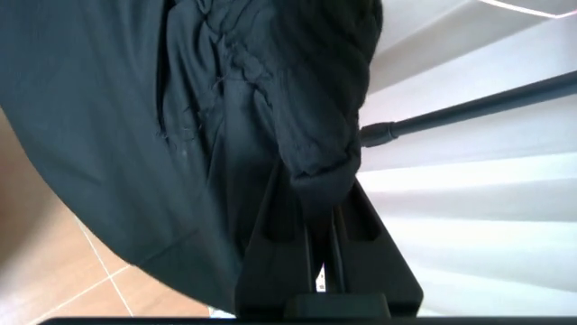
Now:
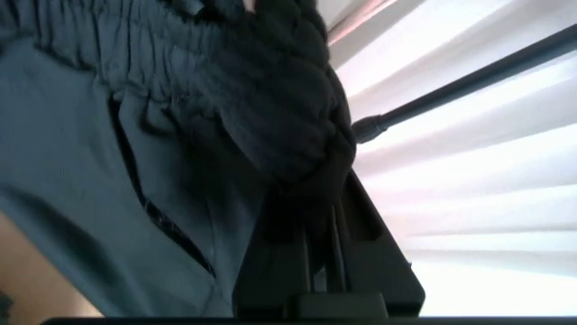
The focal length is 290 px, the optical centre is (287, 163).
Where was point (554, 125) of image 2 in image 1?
[565, 224]
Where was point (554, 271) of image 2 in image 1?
out of view
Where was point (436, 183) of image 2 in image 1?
[431, 246]
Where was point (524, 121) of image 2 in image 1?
[535, 210]
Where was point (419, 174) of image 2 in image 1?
[417, 231]
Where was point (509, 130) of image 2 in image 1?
[518, 214]
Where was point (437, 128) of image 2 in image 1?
[448, 190]
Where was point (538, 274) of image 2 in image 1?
out of view
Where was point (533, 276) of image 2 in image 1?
out of view
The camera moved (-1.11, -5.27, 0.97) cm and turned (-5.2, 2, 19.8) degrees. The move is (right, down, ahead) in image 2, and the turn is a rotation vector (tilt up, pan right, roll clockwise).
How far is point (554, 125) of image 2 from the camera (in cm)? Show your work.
Match in image 1: (565, 224)
Lens distortion: too large to triangulate
Depth by eye ≈ 66.3 cm
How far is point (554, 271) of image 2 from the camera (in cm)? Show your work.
Match in image 1: out of view, so can't triangulate
Depth by eye ≈ 96.4 cm
